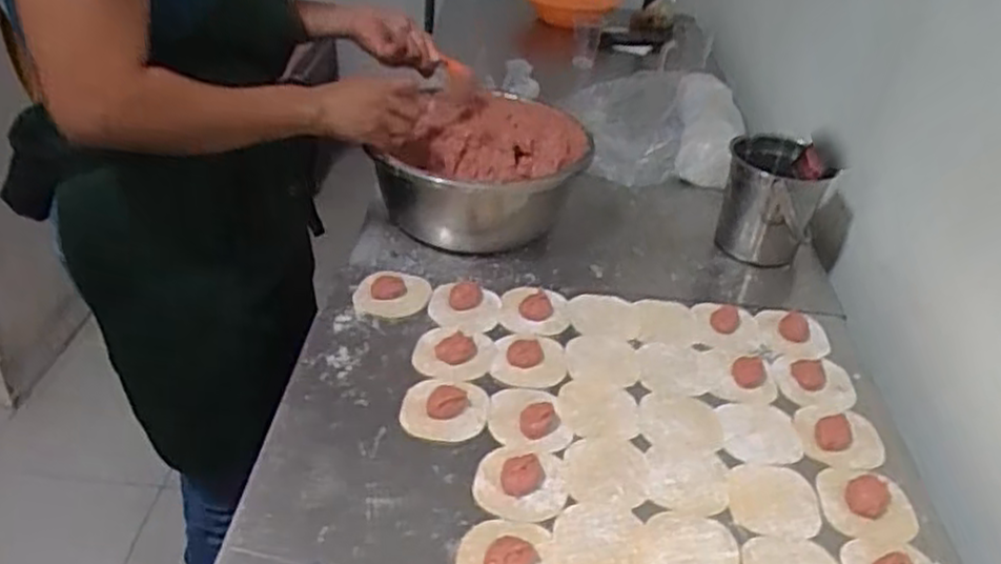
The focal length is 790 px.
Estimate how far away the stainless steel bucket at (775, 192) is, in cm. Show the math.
Opposite edges: (787, 136), (764, 267)
Actual size ~ 17.1 cm
Apparent size = sqrt((787 - 764)**2 + (267 - 136)**2) = 133 px
Distance from the camera = focal length * actual size / apparent size = 790 * 17.1 / 133 = 101.6 cm
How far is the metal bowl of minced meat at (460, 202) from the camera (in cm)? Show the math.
Opposite edges: (374, 173), (593, 152)
Actual size ~ 28.0 cm
Apparent size = sqrt((593 - 374)**2 + (173 - 152)**2) = 220 px
Distance from the camera = focal length * actual size / apparent size = 790 * 28.0 / 220 = 100.5 cm
